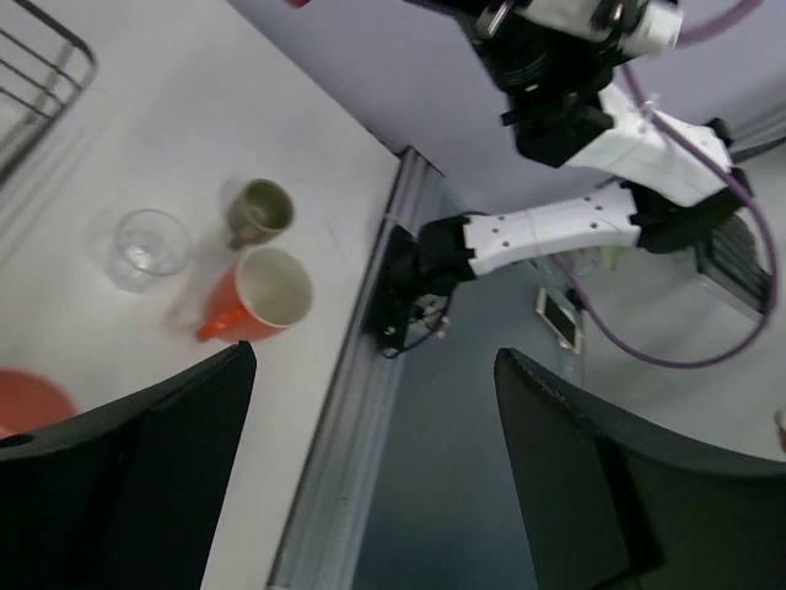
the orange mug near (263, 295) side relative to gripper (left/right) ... left
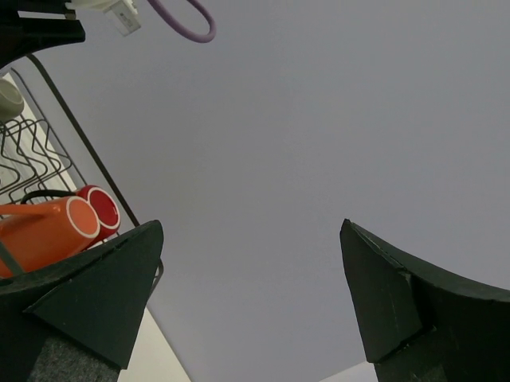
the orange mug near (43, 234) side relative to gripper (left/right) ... left
